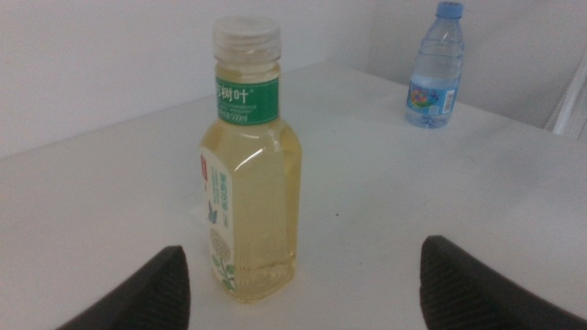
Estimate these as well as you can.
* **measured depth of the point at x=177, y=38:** 607 millimetres
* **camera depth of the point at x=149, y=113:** 627 millimetres
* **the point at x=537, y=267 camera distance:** 369 millimetres
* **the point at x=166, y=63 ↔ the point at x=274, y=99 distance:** 418 millimetres
